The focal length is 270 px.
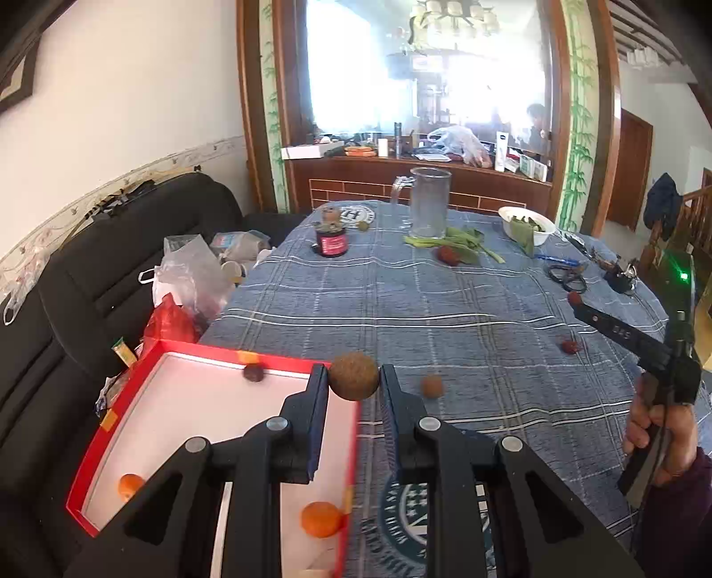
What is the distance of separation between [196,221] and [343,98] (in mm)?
938

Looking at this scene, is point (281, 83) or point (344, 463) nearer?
point (344, 463)

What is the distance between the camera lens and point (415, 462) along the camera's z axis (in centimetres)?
6.7

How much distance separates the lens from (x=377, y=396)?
27.3cm

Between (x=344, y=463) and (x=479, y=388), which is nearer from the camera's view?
(x=344, y=463)

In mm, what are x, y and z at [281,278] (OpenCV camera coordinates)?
(-120, -37, 446)

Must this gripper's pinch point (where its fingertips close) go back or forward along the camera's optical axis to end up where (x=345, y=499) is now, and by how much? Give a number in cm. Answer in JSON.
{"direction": "forward", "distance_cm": 4.5}

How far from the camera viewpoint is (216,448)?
6.8cm

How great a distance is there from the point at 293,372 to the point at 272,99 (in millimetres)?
1457

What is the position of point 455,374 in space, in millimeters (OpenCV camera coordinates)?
(115, 83, 289)

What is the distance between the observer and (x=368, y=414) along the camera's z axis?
0.26 metres

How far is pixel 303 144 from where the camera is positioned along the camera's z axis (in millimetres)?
1152

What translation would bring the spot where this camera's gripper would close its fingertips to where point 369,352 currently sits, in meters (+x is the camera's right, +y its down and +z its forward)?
(0.020, 0.026, 0.192)

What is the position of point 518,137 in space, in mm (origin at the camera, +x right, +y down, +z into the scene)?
(696, -692, 850)

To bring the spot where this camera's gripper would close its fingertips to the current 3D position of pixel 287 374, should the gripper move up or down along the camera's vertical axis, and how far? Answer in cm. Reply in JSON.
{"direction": "down", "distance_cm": 4.5}

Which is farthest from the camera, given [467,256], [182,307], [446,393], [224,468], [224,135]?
[224,135]

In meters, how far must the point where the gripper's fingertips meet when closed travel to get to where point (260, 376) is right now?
0.19

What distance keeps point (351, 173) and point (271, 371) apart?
102.8 centimetres

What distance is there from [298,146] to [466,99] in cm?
77.0

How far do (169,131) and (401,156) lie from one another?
3.769ft

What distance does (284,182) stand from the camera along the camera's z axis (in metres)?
1.45

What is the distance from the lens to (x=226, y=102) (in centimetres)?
118.4

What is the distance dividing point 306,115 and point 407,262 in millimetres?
1193

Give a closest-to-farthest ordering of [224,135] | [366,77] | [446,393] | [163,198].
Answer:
[446,393], [163,198], [366,77], [224,135]

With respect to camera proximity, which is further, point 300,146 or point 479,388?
point 300,146

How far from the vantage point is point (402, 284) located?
0.43 meters

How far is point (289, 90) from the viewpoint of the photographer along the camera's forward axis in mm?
1021
